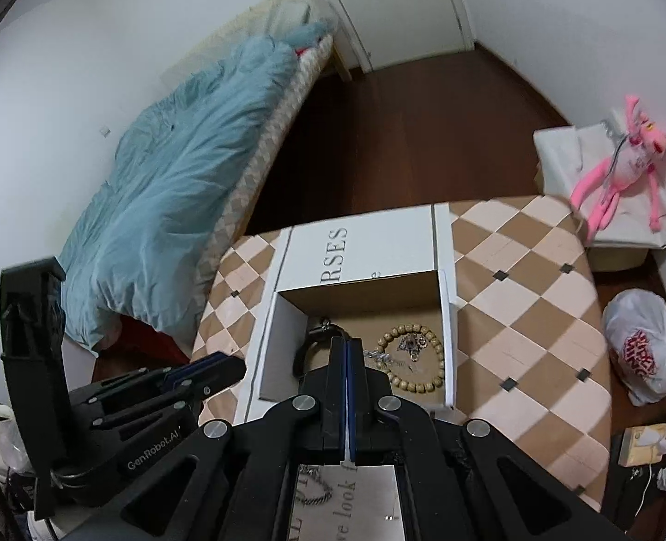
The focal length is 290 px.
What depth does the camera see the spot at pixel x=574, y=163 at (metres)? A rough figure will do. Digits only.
0.54
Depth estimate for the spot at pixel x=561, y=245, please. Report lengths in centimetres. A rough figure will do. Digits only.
26
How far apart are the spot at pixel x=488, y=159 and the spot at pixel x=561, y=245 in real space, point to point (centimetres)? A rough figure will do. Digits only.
86
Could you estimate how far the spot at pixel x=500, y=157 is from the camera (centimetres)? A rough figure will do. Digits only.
91
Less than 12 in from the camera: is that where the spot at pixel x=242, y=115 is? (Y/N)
N.
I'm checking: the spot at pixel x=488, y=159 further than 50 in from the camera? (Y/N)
N.
